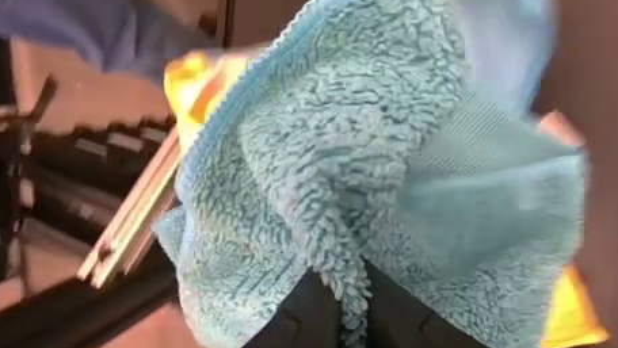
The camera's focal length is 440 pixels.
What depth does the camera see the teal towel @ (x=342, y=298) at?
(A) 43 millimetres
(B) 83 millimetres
(B) 83 millimetres
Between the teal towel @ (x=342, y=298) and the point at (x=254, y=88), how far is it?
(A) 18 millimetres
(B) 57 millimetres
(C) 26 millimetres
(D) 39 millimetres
(B) 57 millimetres
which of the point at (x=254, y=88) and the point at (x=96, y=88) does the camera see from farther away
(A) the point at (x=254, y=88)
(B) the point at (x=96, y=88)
(B) the point at (x=96, y=88)
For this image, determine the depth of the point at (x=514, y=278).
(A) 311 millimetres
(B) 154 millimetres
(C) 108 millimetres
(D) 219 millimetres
(B) 154 millimetres
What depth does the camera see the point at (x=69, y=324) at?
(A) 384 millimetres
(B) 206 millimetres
(B) 206 millimetres
